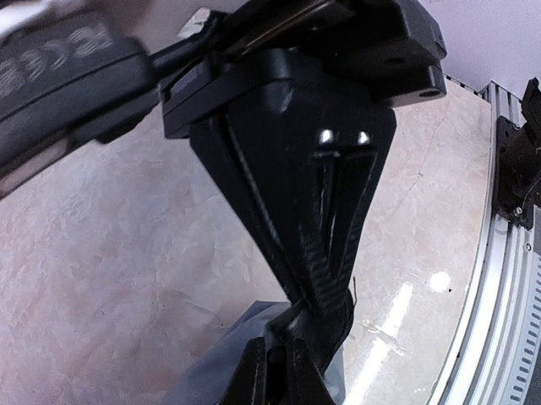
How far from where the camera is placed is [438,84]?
0.081 m

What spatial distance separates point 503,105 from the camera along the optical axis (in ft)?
1.312

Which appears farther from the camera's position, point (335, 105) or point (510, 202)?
point (510, 202)

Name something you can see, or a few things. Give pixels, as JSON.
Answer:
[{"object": "pouch", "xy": [221, 367]}]

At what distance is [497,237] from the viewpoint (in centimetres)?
28.0

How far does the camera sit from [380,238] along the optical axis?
27.9 centimetres

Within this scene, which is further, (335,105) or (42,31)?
(335,105)

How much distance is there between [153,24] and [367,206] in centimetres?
9.2

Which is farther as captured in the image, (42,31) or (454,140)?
(454,140)

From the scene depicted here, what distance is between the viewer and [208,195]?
0.974 ft

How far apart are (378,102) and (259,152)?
1.94 inches

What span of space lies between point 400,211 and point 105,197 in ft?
1.040

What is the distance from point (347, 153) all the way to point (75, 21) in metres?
0.094

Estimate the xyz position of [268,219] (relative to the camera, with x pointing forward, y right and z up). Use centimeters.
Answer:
(9.1, -0.1, -0.5)

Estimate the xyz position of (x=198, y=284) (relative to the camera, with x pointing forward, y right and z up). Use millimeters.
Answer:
(253, -65, -72)

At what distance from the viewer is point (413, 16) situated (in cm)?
6.1

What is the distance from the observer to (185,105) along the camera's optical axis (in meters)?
0.097

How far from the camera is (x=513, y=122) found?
38.2 cm
